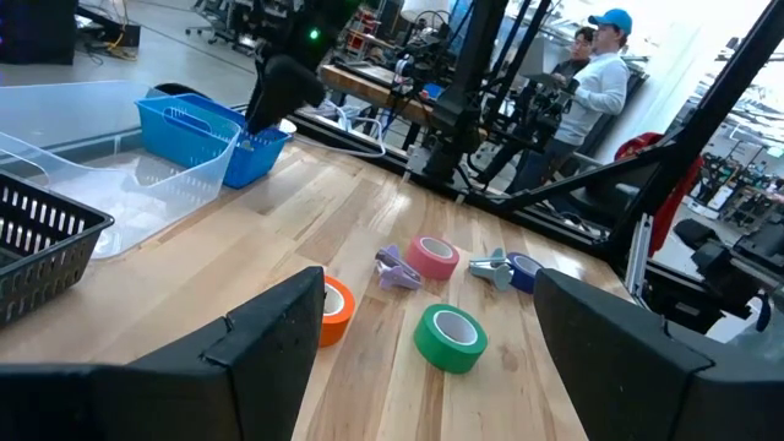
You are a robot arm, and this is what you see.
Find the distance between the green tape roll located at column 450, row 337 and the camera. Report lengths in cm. 36.1 cm
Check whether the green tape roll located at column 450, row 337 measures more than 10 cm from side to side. no
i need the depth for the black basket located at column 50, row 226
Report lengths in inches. 10.5 in
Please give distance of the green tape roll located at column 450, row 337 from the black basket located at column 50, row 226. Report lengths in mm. 316 mm
